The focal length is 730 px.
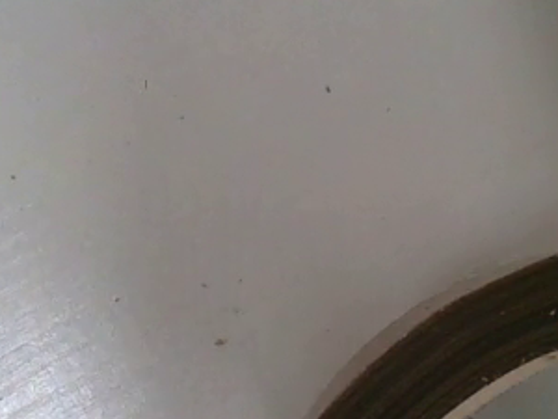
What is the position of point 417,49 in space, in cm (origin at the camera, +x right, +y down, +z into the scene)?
(2.3, -2.7, 12.7)

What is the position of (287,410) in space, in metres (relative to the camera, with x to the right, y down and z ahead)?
(0.001, 0.035, 0.123)

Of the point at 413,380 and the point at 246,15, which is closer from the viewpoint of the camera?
the point at 413,380

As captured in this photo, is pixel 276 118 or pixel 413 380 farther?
pixel 276 118

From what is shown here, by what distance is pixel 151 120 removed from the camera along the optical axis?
12.9 cm

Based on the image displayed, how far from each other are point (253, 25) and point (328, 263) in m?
0.042

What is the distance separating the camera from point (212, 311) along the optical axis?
0.125 m

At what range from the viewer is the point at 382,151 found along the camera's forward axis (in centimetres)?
12.5

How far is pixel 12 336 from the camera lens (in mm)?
127

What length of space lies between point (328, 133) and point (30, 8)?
0.056m

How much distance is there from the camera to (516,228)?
12.2cm

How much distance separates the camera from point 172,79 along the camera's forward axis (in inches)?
5.09

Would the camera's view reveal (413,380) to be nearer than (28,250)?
Yes

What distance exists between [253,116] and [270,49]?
0.038 feet

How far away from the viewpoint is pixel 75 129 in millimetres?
130

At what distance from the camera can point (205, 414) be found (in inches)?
4.87

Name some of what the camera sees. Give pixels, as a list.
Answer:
- brown tape roll [531,304]
